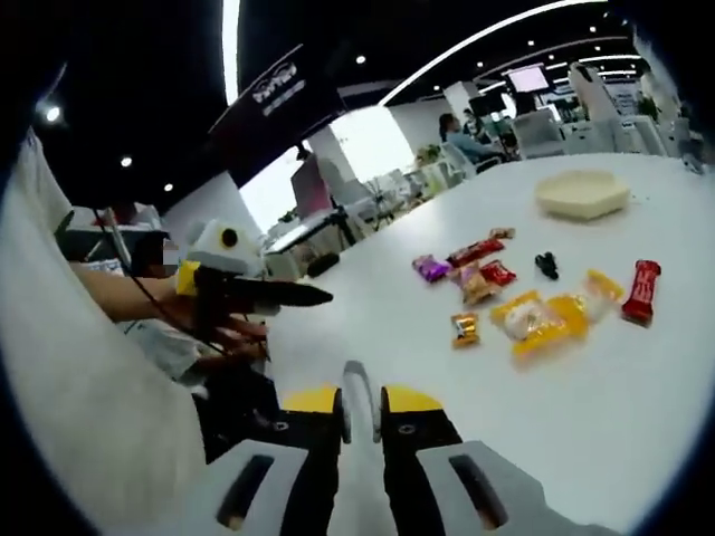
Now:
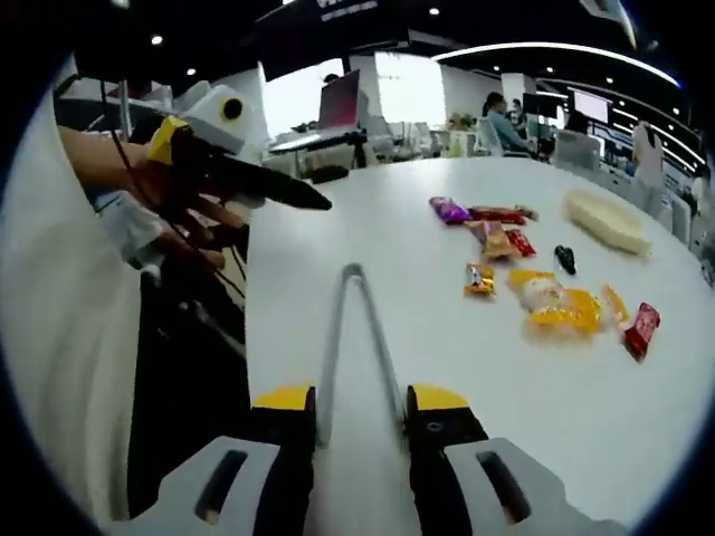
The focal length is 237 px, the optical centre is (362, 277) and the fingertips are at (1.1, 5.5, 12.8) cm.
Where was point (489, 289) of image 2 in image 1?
[474, 337]
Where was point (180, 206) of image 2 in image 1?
[210, 326]
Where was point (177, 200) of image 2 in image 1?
[206, 322]
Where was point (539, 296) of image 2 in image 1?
[519, 325]
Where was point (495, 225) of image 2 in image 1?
[471, 267]
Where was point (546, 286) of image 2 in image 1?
[525, 312]
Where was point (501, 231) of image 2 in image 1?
[476, 273]
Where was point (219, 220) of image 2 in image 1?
[247, 333]
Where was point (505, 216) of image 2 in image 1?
[481, 250]
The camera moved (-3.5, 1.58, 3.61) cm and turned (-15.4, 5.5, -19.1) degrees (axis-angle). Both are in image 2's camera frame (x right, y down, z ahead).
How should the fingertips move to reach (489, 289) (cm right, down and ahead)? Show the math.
Match in image 1: (474, 337)
Lens distortion: too large to triangulate
Depth ≈ 16.6 cm
Right of the camera ≈ 10.0 cm
Down from the camera ≈ 1.0 cm
From the fingertips = (right, down, depth) − fingertips = (10.0, 1.0, 16.6) − (1.1, 5.5, 12.8) = (8.9, -4.5, 3.8) cm
Between the fingers? no
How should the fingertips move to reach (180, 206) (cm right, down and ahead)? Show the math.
Match in image 1: (210, 326)
Lens distortion: too large to triangulate
Depth ≈ 18.0 cm
Right of the camera ≈ -18.4 cm
Down from the camera ≈ -7.3 cm
From the fingertips = (right, down, depth) − fingertips = (-18.4, -7.3, 18.0) − (1.1, 5.5, 12.8) = (-19.5, -12.8, 5.2) cm
Between the fingers? no
